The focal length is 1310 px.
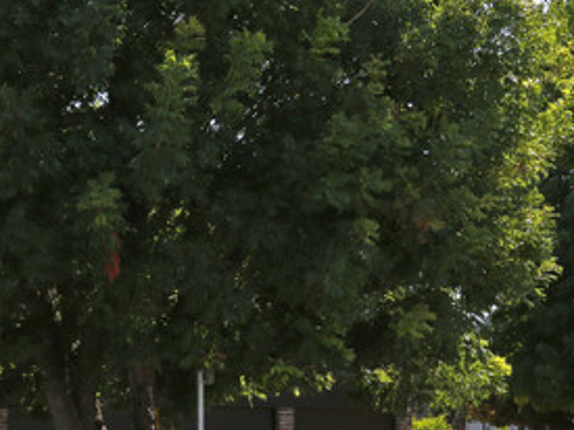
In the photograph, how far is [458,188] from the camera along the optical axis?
11.5 m

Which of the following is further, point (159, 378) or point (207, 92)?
point (159, 378)

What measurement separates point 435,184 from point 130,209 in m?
2.74

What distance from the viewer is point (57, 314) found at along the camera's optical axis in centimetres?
1442

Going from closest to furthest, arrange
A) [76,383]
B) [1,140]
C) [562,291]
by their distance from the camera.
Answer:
[1,140] → [76,383] → [562,291]

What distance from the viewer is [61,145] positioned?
1085 centimetres

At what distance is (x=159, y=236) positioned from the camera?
11.5m

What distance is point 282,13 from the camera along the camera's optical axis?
1155cm

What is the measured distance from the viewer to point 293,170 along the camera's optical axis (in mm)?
11181

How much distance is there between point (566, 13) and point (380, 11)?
1394 cm

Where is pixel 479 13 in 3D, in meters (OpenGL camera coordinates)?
(1.72, 1.82, -12.19)

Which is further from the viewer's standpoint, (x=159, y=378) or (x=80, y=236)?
(x=159, y=378)

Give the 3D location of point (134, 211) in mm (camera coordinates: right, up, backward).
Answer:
(-1390, 31, -11890)

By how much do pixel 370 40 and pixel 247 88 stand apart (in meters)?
1.60

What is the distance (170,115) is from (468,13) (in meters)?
3.39

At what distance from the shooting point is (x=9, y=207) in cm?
1075

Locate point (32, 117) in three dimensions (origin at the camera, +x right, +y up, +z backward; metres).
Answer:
(-2.02, 0.78, -10.29)

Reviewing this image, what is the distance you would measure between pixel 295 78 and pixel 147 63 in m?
1.34

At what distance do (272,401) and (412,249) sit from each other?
12.2m

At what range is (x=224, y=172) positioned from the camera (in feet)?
38.8

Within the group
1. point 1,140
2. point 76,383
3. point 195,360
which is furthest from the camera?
point 76,383

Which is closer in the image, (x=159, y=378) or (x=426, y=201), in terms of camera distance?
(x=426, y=201)

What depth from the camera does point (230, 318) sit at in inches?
449
